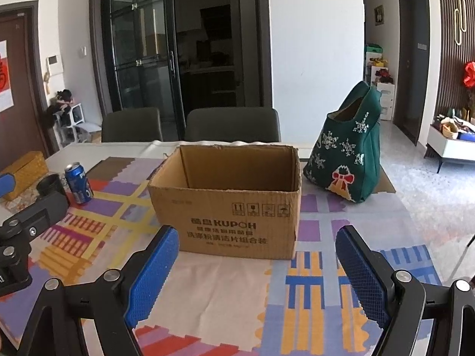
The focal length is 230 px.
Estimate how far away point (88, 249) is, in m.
0.383
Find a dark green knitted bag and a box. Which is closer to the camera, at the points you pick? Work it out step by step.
Dark green knitted bag: at (343, 163), depth ≈ 47.6 cm
Box: at (231, 201), depth ≈ 31.9 cm
Depths: 31.9 < 47.6
Answer: box
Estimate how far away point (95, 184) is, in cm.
61.8
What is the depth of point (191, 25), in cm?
305.1
